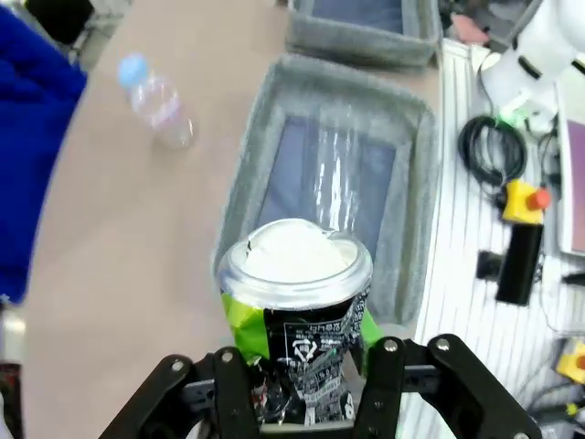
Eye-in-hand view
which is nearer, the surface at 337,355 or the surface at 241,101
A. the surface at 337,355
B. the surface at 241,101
A.
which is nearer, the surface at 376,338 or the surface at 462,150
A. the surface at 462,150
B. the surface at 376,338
B.
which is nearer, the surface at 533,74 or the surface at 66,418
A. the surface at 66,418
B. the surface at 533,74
A.
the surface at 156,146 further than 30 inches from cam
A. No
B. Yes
A.
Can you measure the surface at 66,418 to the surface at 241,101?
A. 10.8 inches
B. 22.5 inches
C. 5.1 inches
B.
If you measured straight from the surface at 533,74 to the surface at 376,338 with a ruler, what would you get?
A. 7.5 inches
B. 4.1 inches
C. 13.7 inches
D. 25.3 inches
D.
